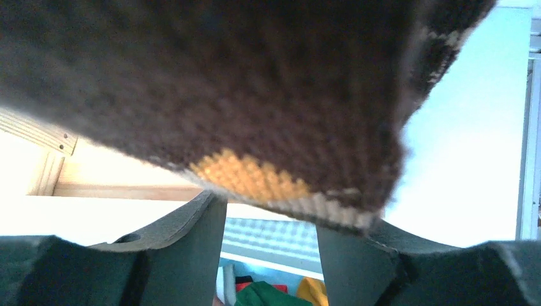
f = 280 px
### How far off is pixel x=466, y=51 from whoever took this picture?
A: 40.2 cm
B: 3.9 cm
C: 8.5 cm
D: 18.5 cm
A

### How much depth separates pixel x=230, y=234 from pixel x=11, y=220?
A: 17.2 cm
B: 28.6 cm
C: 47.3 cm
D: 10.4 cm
D

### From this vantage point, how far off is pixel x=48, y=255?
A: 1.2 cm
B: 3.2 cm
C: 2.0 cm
B

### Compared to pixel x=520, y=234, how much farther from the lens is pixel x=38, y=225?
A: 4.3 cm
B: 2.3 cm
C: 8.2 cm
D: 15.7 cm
D

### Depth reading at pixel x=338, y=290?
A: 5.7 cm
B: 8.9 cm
B

